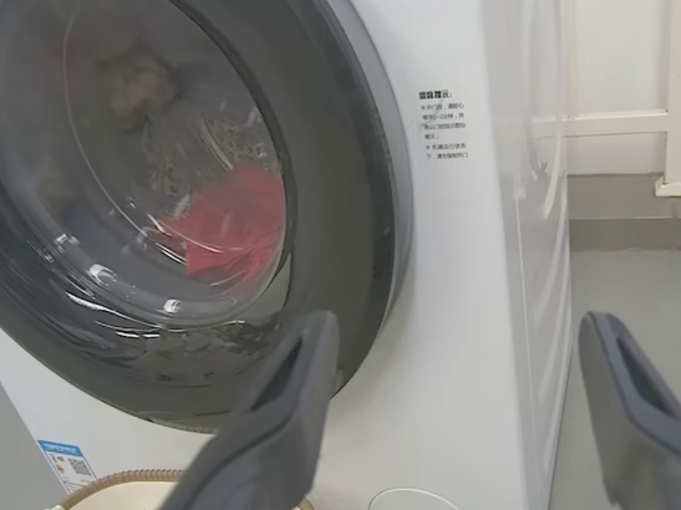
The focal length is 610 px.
1. What is the depth value of the red clothes at (229, 222)? Reply in plain English.
Seen from the camera, the red clothes at (229, 222) lies at a depth of 577 mm.
2. What is the depth value of the white washing machine at (491, 219)? Reply in plain English.
Seen from the camera, the white washing machine at (491, 219) lies at a depth of 378 mm.
3. What is the depth value of the surface at (26, 341)? Reply in plain English.
Seen from the camera, the surface at (26, 341) lies at a depth of 588 mm.
4. What is the depth value of the surface at (549, 424)? Reply in plain English.
Seen from the camera, the surface at (549, 424) lies at a depth of 594 mm.
5. What is the depth value of the surface at (614, 26)? Reply in plain English.
Seen from the camera, the surface at (614, 26) lies at a depth of 921 mm.
6. What is the depth value of the surface at (580, 477)? Reply in plain English.
Seen from the camera, the surface at (580, 477) lies at a depth of 620 mm.
